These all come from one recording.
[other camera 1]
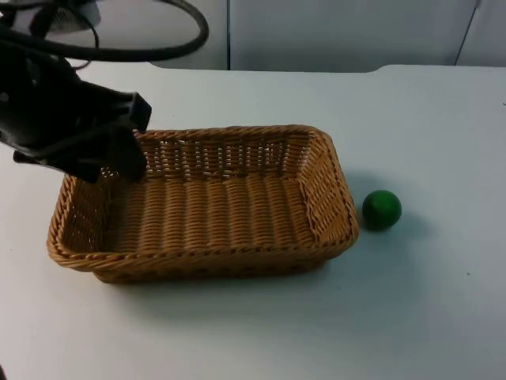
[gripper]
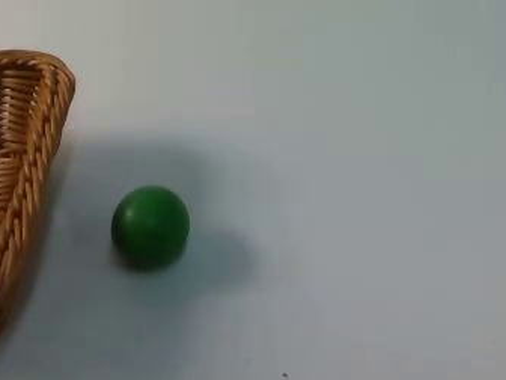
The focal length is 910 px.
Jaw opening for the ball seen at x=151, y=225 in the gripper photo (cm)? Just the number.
4.4
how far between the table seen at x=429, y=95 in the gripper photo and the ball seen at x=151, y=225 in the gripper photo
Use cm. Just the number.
22.1
